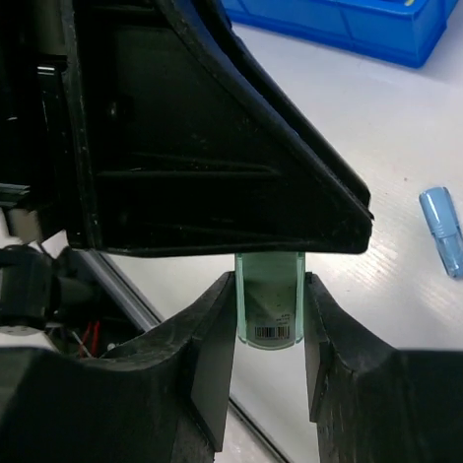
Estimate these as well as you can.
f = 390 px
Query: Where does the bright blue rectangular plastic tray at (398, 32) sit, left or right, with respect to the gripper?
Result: Going by the photo, right.
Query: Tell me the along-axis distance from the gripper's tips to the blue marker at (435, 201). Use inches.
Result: 6.6 in from the fingertips.
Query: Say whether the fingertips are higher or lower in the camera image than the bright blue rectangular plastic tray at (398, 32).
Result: In the camera image, the fingertips appear lower than the bright blue rectangular plastic tray at (398, 32).
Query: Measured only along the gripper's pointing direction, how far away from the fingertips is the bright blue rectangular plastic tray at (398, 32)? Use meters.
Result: About 0.309 m, forward only.
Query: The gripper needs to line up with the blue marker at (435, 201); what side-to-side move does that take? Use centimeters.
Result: 14.1 cm right, more or less.
